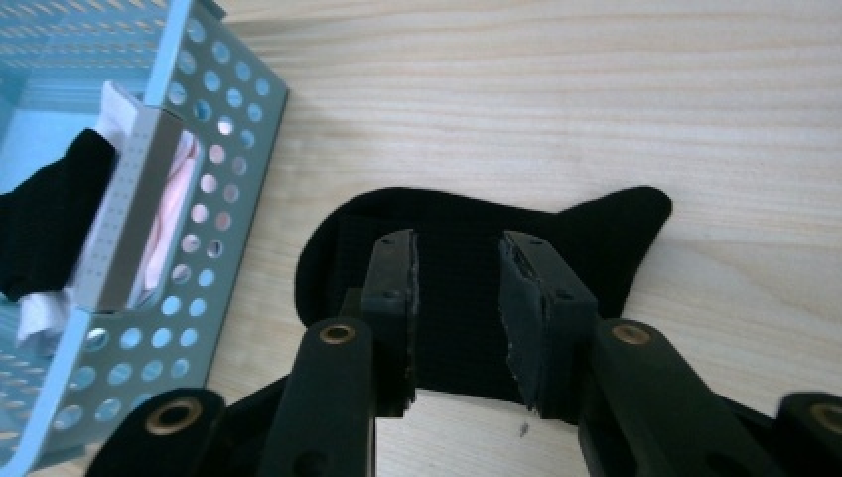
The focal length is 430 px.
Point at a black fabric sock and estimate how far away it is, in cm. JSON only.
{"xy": [600, 233], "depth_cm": 16.9}
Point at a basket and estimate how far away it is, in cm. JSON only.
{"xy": [54, 390], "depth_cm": 15.1}
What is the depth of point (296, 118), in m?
0.25
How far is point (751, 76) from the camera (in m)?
0.17
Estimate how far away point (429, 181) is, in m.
0.21
